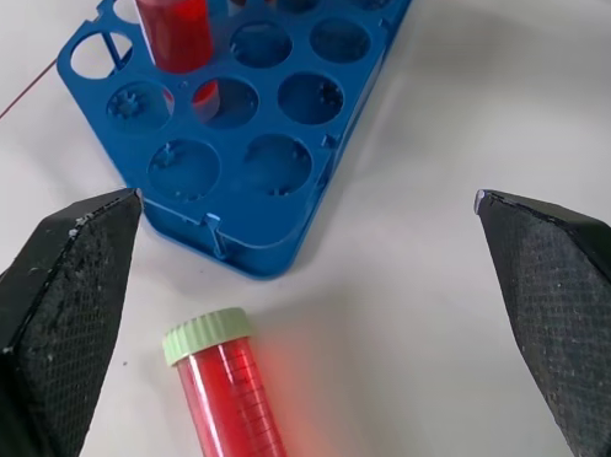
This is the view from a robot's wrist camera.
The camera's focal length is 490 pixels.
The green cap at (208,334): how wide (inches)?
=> 0.4 inches.
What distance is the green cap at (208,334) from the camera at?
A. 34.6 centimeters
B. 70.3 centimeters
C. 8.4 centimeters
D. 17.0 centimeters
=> D. 17.0 centimeters
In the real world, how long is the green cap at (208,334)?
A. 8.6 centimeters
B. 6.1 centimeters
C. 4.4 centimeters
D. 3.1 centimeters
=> D. 3.1 centimeters
